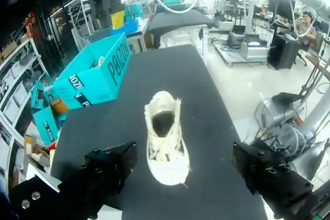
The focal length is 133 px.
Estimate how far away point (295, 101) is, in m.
0.88
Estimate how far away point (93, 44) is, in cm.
63.3
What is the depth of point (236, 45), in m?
2.10
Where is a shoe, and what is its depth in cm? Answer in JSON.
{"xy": [166, 143], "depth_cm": 25.6}
